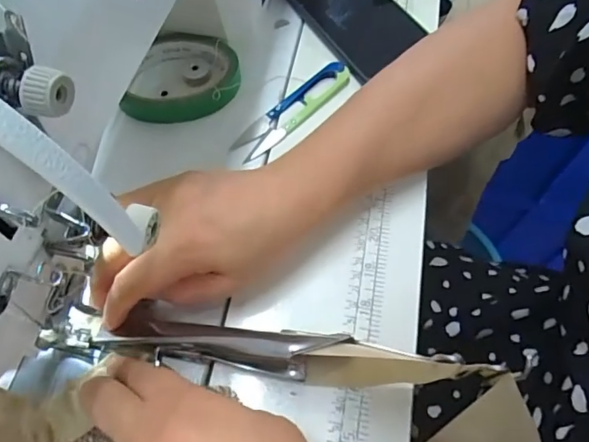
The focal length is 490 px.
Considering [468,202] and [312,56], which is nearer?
[312,56]

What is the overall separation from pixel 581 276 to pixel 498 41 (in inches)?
6.47

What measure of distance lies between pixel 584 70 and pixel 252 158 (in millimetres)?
230

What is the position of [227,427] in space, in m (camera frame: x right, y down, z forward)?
(-0.028, 0.084, 0.211)

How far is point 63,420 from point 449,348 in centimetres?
32.7

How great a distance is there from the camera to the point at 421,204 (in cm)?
35.3

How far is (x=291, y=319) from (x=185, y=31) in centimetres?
25.9

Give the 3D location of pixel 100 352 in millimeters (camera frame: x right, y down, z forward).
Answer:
(-122, 81, 311)

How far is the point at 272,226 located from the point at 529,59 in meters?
0.209

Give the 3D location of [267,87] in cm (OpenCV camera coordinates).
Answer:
(-2.4, -11.5, 40.7)

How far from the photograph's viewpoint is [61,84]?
0.449ft

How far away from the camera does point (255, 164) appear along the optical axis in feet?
1.223

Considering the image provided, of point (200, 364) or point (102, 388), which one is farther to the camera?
point (200, 364)

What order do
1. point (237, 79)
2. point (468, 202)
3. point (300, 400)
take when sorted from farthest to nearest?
1. point (468, 202)
2. point (237, 79)
3. point (300, 400)

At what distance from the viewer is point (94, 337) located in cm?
30.9

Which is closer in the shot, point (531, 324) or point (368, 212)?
point (368, 212)

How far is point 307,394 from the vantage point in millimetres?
300

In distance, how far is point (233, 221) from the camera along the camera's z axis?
27.9 cm

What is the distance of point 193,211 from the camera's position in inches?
10.75

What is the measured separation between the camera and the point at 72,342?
31.0 centimetres

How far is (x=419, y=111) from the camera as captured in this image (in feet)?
1.042

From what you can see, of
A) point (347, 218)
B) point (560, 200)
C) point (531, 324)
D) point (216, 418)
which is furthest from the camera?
point (560, 200)

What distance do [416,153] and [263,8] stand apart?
0.689ft
